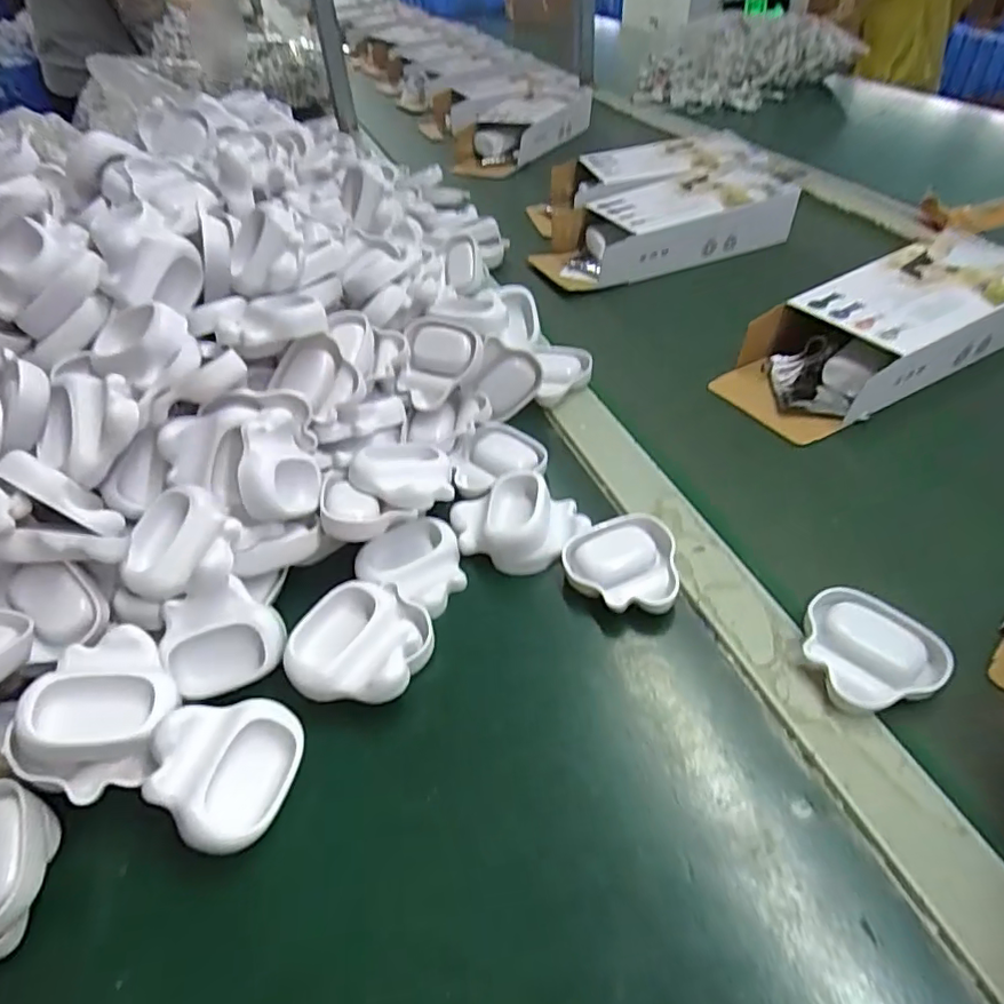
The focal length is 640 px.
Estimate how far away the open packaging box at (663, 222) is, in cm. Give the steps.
Edge pixels: (538, 231), (797, 184)
Physical size ≈ 28.3 cm
Size in the image = sqrt((797 - 538)^2 + (231 - 184)^2) = 263 px
Depth = focal length * physical size / size in the image = 640 * 28.3 / 263 = 68.9 cm
